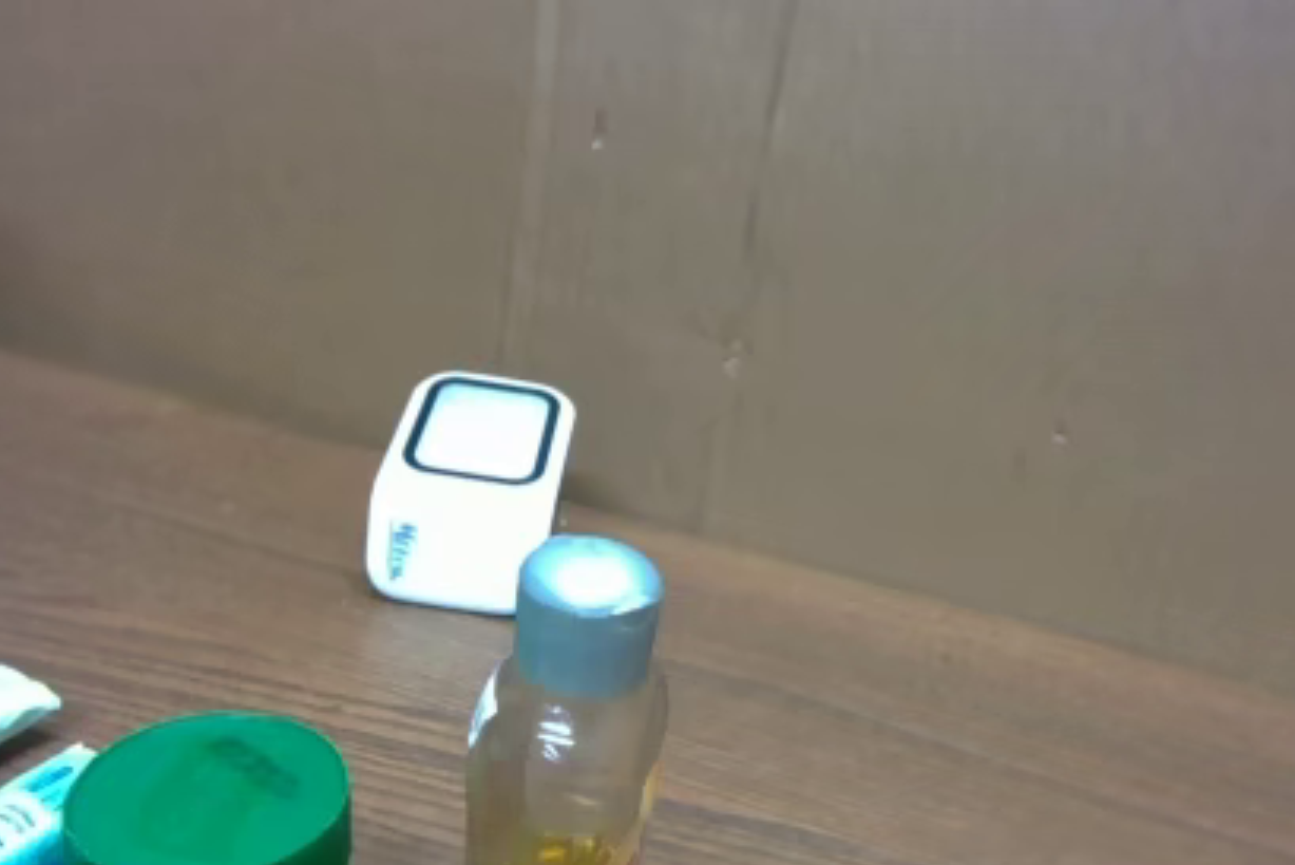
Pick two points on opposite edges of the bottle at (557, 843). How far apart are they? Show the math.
Physical size ≈ 3.9 cm
Endpoints: (469, 831), (639, 855)
Size in pixels = sqrt((639 - 469)^2 + (855 - 831)^2) = 172 px
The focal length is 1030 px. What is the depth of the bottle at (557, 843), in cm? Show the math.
Distance from the camera = focal length * physical size / size in pixels = 1030 * 3.9 / 172 = 23.4 cm
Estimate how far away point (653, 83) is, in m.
0.574
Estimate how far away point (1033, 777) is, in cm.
46.5
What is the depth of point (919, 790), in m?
0.443
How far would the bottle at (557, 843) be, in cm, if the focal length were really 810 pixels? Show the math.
Distance from the camera = focal length * physical size / size in pixels = 810 * 3.9 / 172 = 18.4 cm
